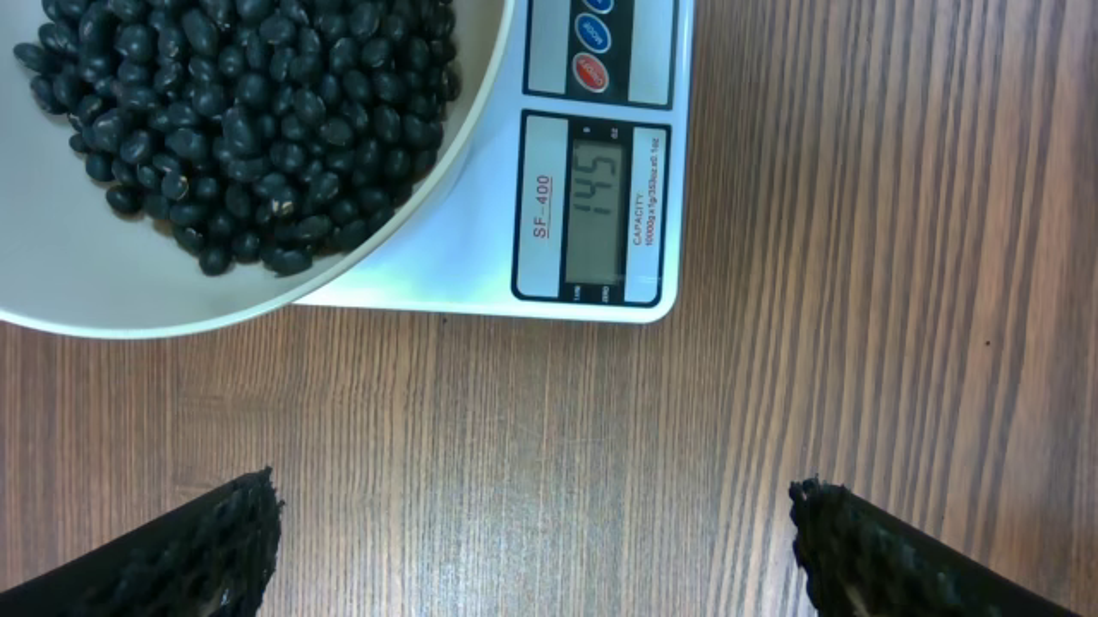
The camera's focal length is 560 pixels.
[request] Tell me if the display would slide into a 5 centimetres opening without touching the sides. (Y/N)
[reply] Y
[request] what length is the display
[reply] 5.1 centimetres end to end.
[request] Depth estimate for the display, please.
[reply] I'd estimate 20.2 centimetres.
